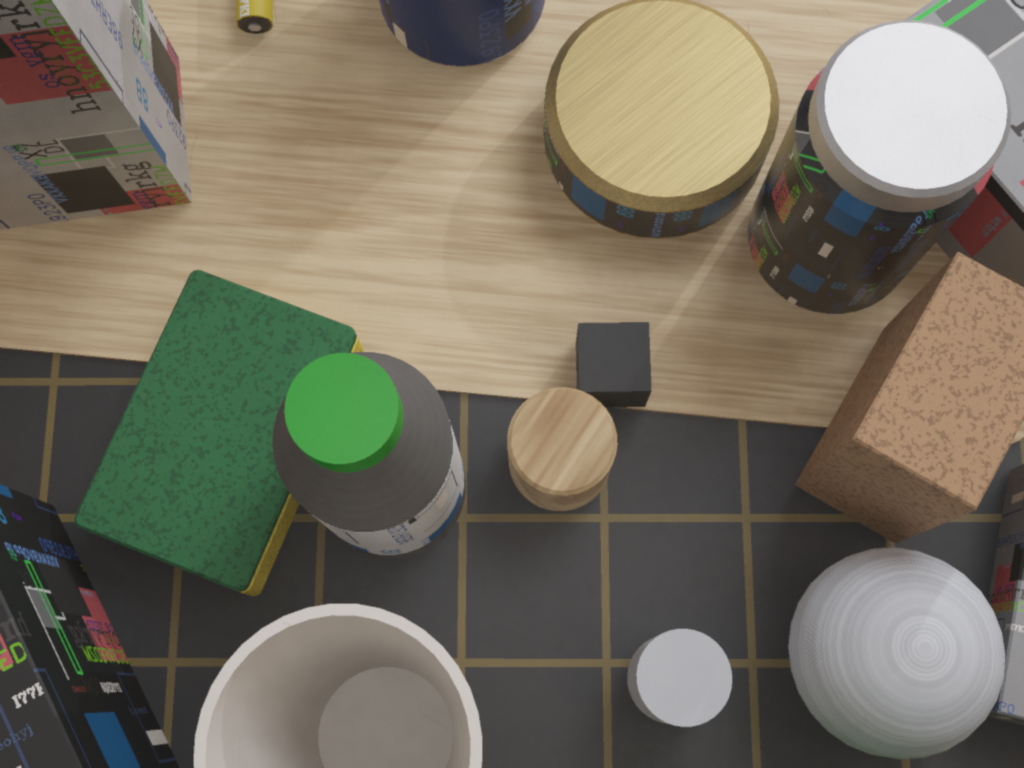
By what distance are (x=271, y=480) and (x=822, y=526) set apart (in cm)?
19.5

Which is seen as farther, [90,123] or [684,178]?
[684,178]

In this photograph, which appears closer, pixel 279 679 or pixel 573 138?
pixel 279 679

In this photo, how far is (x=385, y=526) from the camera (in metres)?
0.368

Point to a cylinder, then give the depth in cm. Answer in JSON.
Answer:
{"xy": [680, 678], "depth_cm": 39.8}

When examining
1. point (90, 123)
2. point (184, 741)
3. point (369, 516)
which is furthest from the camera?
point (184, 741)

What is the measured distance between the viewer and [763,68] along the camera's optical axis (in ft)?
1.484

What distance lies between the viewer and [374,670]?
1.429 feet

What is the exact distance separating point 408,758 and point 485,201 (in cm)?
20.6

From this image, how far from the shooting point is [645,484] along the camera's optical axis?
0.454m

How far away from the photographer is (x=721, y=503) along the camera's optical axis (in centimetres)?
45.2

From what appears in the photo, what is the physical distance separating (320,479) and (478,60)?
0.682ft

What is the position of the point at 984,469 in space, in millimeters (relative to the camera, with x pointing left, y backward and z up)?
(-138, -366, -25)

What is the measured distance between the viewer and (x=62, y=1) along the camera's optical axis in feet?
1.146

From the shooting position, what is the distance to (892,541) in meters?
0.444

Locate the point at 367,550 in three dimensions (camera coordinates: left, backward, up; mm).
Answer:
(49, -427, -57)

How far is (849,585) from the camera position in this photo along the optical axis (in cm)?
39.2

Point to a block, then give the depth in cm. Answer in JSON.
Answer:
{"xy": [614, 362], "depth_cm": 43.7}

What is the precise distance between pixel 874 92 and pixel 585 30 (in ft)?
0.424
